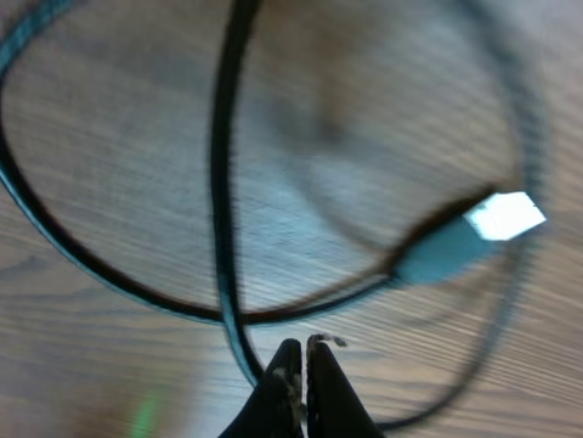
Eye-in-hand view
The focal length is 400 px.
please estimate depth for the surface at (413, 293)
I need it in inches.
5.8in
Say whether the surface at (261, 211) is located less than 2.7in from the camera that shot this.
no
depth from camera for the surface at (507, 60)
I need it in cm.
9.5cm
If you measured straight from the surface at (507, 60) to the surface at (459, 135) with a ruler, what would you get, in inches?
0.8in
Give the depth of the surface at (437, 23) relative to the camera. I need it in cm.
9.1cm
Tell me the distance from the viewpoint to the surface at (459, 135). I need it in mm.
108mm
